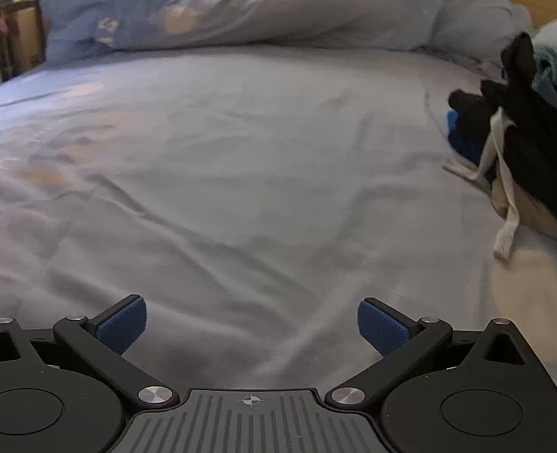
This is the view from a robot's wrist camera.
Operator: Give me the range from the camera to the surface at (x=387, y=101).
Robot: approx. 39.4 centimeters
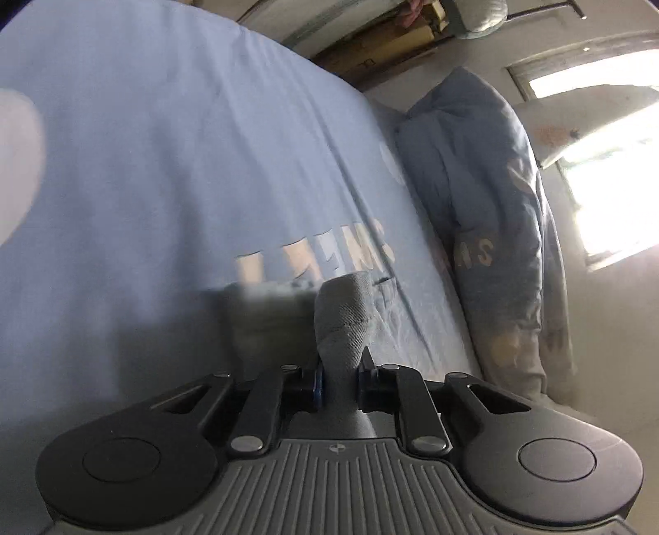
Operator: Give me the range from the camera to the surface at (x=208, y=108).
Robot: approx. 15.7 centimeters
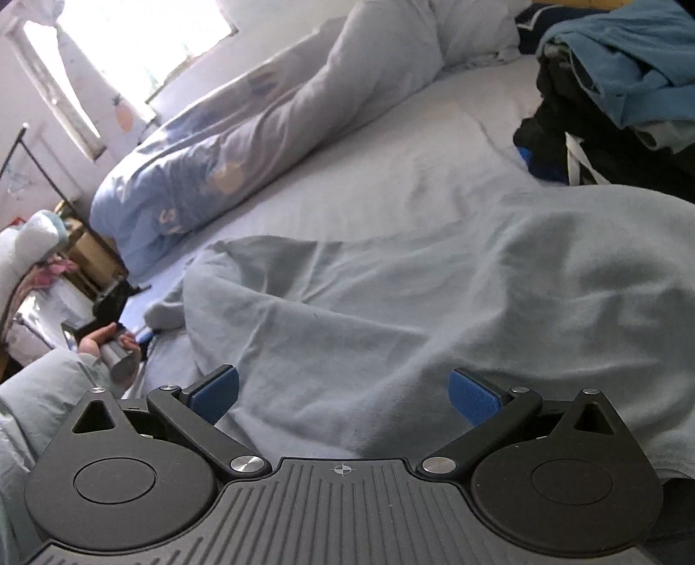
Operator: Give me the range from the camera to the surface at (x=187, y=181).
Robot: approx. 72.4 centimeters
